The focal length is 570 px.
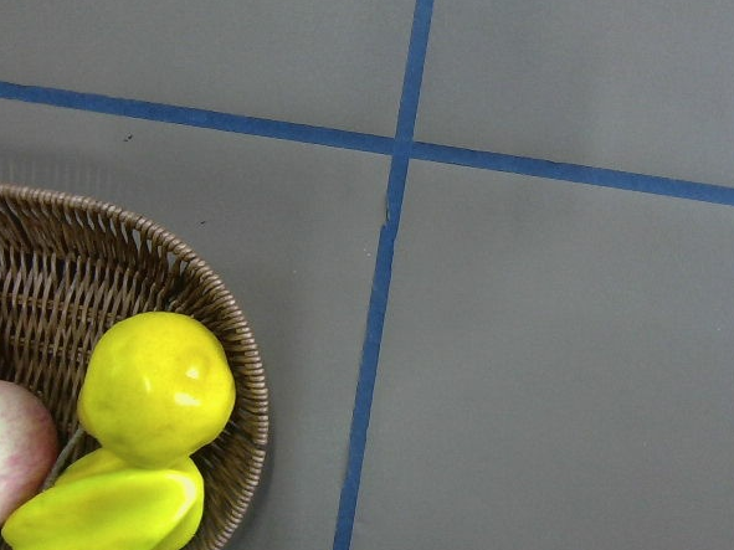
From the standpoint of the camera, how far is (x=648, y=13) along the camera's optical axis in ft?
1.064

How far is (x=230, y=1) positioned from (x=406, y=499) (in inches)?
12.25

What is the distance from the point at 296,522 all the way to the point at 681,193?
11.86 inches

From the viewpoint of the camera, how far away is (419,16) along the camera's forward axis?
1.073 ft

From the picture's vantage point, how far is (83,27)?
0.332 m

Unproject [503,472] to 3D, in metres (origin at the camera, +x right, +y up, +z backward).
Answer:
(0.082, -0.119, -0.347)

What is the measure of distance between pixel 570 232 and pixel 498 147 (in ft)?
0.215

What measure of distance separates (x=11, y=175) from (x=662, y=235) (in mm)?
383

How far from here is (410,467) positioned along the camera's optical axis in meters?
0.348

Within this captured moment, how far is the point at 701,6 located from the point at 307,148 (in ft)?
0.788

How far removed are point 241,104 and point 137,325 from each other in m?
0.139

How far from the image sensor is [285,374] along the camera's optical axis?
13.55 inches

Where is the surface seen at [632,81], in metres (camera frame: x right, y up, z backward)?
(0.153, 0.112, -0.327)

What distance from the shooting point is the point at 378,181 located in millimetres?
335

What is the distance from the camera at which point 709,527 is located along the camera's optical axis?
34.6cm

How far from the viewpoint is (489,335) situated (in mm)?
341

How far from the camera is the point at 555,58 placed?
32.7cm

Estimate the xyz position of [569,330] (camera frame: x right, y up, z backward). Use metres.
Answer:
(0.120, -0.033, -0.339)
